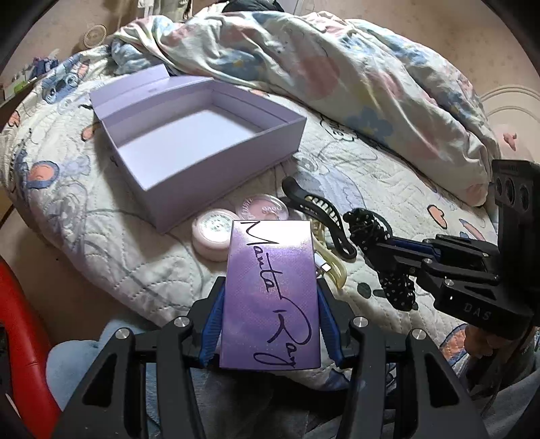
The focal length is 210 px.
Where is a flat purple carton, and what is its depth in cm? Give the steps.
Position in the image: (272, 297)
Opposite edges: (224, 295), (318, 295)
Size in the image = 318 − 224 = 94 px
Physical size ≈ 4.9 cm
Depth = focal length × physical size / size in the image = 210 × 4.9 / 94 = 10.9 cm
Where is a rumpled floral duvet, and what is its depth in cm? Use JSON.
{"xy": [321, 68], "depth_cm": 36.2}
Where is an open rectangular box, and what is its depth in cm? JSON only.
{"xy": [203, 159], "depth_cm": 16.6}
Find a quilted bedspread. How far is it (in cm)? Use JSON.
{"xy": [388, 176], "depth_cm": 34.4}
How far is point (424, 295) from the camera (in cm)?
19.6
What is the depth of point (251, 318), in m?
0.096
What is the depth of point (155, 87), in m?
0.282
